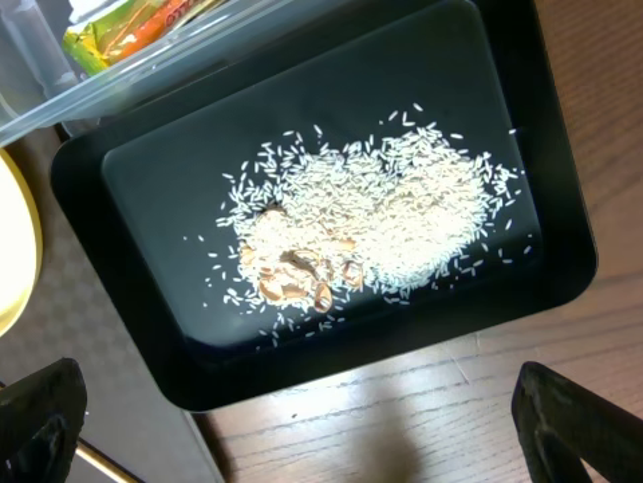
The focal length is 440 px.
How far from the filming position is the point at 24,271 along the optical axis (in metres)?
0.295

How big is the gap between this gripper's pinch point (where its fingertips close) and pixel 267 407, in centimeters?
24.8

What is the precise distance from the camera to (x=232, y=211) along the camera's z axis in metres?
0.278

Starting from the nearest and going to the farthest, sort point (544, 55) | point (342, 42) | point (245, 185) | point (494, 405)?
point (544, 55) < point (342, 42) < point (245, 185) < point (494, 405)

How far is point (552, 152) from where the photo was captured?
9.48 inches

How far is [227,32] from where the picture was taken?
0.169m

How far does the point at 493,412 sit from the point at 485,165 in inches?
6.96

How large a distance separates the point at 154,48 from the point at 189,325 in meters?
0.198

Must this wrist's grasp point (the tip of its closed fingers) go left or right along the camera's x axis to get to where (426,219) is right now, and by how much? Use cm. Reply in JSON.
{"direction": "right", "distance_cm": 7.1}

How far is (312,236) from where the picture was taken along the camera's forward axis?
0.280 m

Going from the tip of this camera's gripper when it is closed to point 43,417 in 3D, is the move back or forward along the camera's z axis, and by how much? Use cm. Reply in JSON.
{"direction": "back", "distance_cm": 1.7}

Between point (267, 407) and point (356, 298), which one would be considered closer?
point (356, 298)

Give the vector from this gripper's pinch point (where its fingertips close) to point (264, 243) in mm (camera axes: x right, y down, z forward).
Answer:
(-31, -33, 188)

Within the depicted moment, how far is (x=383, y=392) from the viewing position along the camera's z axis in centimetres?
31.6

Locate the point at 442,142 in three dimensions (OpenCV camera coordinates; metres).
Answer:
(0.071, -0.058, 0.261)

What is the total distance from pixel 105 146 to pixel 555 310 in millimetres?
309

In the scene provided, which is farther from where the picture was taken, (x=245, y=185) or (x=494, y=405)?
(x=494, y=405)

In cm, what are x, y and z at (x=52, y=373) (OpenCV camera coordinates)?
(-5.5, 2.7, 8.4)

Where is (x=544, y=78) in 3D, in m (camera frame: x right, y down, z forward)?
(0.110, -0.081, 0.222)

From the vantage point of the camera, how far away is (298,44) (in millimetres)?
245

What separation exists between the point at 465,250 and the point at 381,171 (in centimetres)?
7.4

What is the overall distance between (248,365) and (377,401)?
0.097 m

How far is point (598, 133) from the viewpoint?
26.0 cm

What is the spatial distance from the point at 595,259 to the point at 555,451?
18.8 cm

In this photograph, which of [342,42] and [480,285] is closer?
[342,42]

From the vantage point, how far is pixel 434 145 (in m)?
0.262

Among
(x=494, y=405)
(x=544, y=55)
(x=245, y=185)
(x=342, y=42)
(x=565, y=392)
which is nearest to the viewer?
(x=565, y=392)
